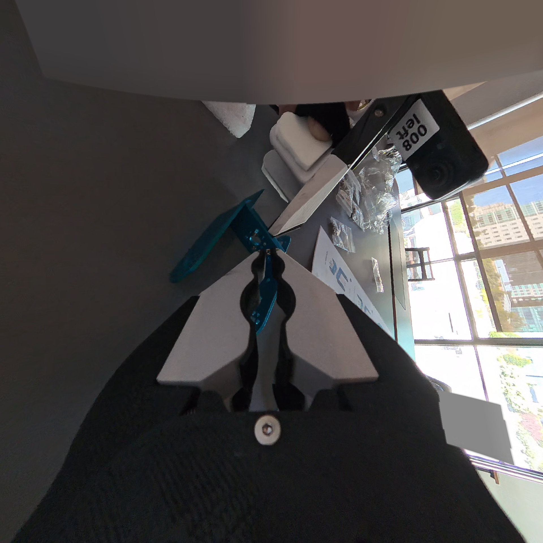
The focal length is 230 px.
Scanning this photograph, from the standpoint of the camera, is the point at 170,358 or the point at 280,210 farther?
the point at 280,210

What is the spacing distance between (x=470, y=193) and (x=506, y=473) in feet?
11.86

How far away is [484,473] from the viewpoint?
262.8 cm

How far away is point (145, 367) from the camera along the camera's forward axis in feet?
0.22

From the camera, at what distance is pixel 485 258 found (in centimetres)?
310.5

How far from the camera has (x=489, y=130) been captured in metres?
3.69

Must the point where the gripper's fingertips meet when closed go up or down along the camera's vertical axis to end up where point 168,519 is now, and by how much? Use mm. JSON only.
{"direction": "down", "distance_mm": 55}

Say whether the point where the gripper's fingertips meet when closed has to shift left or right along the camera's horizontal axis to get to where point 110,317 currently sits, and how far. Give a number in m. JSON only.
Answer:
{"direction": "left", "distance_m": 0.068}

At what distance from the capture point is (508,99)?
3.48 meters

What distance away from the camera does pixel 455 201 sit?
375.4 cm

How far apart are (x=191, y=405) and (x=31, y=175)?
0.346 feet

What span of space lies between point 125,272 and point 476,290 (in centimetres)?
402.5

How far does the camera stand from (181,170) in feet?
0.46

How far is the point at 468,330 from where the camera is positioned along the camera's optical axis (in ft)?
9.42

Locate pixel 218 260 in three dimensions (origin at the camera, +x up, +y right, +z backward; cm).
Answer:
(0.7, -3.5, -15.0)

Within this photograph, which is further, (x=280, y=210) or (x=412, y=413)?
(x=280, y=210)

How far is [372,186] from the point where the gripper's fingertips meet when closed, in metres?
0.43

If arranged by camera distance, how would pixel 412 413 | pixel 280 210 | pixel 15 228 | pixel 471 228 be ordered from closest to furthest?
pixel 412 413 < pixel 15 228 < pixel 280 210 < pixel 471 228

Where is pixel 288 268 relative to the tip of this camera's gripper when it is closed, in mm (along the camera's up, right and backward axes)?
(-12, 10, 40)

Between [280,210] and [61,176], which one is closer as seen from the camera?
[61,176]

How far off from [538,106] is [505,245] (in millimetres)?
2290

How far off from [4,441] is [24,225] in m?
0.07

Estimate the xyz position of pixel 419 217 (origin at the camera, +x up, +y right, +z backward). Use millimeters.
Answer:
(980, 2673, -4122)

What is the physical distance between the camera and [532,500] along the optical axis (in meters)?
2.30

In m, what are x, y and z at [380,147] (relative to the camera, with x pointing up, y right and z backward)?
(0.375, 0.330, -0.687)

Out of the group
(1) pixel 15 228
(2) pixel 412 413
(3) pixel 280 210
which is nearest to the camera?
(2) pixel 412 413
